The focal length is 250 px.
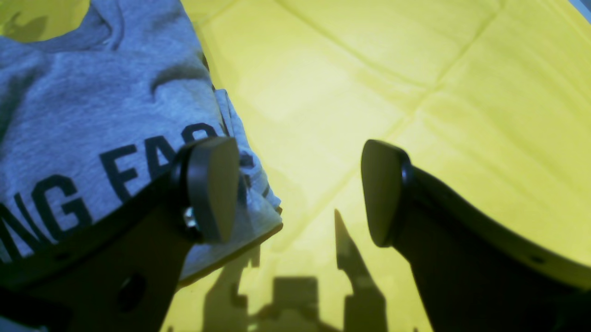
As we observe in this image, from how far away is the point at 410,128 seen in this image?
0.24 metres

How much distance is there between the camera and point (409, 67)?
262 millimetres

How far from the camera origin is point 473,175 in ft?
0.75

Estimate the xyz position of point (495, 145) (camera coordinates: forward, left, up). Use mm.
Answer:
(238, -189, 20)

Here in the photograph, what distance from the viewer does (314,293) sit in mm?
191

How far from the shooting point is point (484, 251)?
55 millimetres

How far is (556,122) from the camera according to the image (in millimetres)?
248

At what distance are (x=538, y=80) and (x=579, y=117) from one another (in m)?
0.05

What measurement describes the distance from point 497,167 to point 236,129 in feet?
0.79

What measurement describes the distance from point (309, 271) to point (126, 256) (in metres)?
0.16

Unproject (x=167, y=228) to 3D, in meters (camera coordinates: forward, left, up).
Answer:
(0.074, 0.038, -0.018)

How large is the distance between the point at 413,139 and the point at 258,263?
0.576 feet

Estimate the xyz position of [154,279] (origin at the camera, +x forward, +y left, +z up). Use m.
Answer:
(0.070, 0.039, -0.031)

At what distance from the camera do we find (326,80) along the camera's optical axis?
0.829 ft

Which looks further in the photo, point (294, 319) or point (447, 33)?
point (447, 33)

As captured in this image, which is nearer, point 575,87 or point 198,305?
point 198,305

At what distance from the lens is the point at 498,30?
0.928ft

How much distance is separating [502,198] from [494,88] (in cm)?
11.6

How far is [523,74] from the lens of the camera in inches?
10.44
